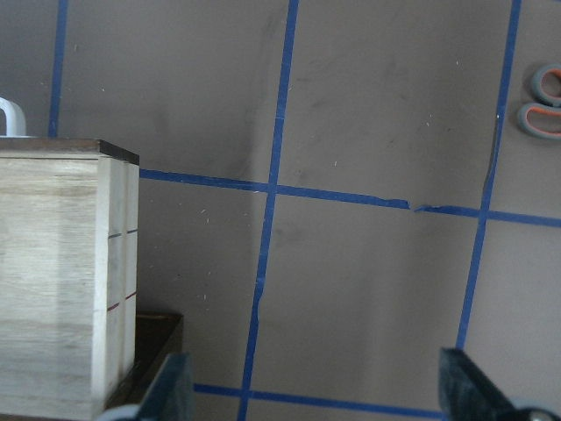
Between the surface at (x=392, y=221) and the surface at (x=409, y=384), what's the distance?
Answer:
17.8 centimetres
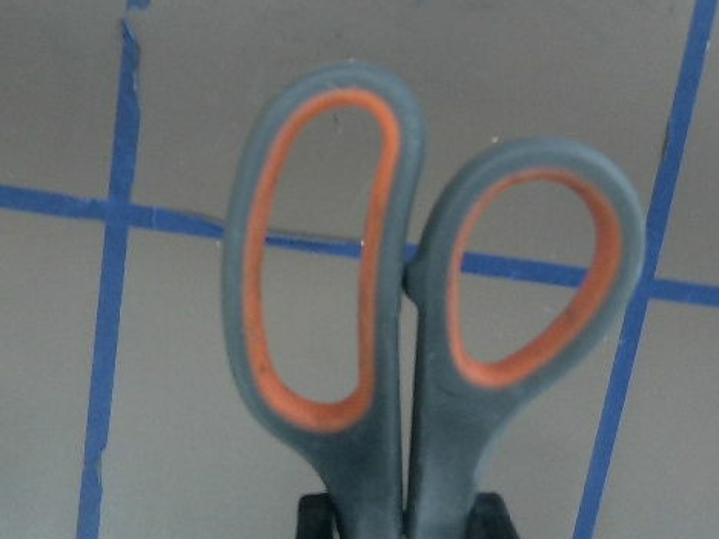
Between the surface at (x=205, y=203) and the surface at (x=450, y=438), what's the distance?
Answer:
19.6 centimetres
